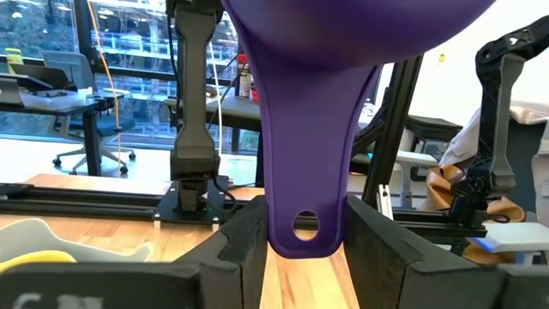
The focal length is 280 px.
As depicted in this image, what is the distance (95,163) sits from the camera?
200.6cm

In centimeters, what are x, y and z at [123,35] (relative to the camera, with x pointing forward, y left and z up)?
(284.2, 159.0, 125.6)

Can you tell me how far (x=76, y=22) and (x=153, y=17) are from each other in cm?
74.0

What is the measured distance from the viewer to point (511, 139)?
0.978 metres

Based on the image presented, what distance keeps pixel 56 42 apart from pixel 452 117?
405.5cm

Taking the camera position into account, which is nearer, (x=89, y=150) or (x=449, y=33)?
(x=449, y=33)

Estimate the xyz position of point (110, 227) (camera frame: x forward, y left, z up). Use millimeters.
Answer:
(492, 298, -126)

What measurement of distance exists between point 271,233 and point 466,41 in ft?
10.169

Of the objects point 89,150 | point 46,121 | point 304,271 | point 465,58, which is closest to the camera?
point 304,271

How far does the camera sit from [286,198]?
0.095 metres

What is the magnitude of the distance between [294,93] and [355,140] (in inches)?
17.72

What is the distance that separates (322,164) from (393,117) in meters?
0.447

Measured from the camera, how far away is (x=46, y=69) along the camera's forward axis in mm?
1692

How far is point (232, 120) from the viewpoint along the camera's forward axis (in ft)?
2.975

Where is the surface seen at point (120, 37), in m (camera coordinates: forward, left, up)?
(2.841, 1.617, 1.238)

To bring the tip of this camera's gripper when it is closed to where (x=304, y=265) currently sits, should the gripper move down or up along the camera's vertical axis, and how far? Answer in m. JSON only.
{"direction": "down", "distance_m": 0.162}

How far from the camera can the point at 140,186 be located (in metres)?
0.614

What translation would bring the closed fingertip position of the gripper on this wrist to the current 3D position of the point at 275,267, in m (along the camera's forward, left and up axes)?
(0.340, 0.012, -0.160)

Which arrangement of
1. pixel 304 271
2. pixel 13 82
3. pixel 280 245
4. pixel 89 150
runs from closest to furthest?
pixel 280 245 → pixel 304 271 → pixel 13 82 → pixel 89 150

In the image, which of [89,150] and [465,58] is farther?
[465,58]

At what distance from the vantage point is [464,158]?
47.32 inches

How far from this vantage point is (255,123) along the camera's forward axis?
897 millimetres

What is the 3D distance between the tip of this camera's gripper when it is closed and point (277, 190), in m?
0.020

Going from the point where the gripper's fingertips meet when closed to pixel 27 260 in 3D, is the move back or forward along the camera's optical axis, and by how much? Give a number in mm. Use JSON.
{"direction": "forward", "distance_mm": 209}

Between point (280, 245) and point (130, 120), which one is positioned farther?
point (130, 120)

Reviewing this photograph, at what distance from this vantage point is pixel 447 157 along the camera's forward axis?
1275 millimetres

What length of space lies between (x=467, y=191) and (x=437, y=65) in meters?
2.513
